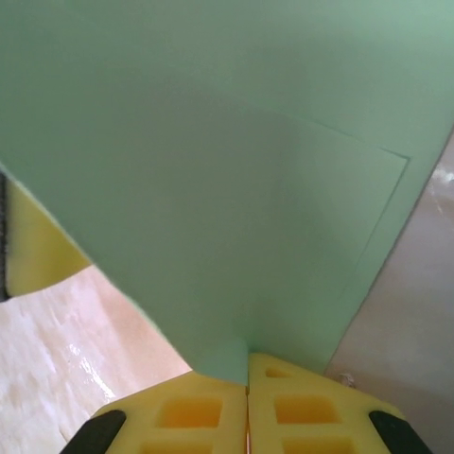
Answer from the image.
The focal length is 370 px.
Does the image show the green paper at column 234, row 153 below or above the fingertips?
above
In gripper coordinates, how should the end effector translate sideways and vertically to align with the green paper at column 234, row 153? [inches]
left 0.2, up 2.0
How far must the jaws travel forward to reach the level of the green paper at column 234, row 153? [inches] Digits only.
0.8
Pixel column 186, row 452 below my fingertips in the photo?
yes
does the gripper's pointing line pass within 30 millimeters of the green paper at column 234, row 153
no
